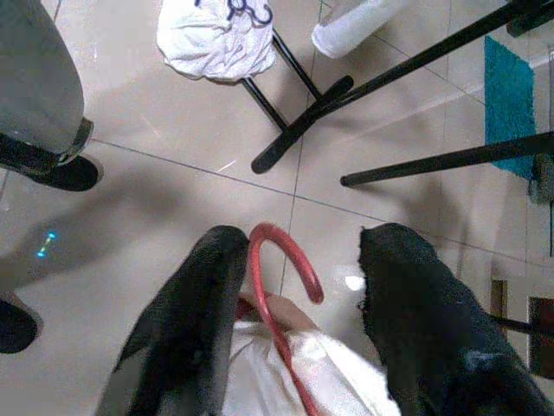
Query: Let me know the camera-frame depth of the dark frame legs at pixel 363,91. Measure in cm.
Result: Relative to the camera, the dark frame legs at pixel 363,91 sits at a depth of 72 centimeters.
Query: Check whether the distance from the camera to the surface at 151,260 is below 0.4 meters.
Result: No
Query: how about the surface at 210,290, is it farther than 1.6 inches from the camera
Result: Yes
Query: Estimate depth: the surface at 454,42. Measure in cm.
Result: Relative to the camera, the surface at 454,42 sits at a depth of 56 centimeters.
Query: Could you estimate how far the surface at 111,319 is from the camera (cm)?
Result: The distance from the camera to the surface at 111,319 is 65 centimeters.
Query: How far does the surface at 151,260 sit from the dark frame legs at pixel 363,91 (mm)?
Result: Straight-line distance, the dark frame legs at pixel 363,91 to the surface at 151,260: 550 millimeters.
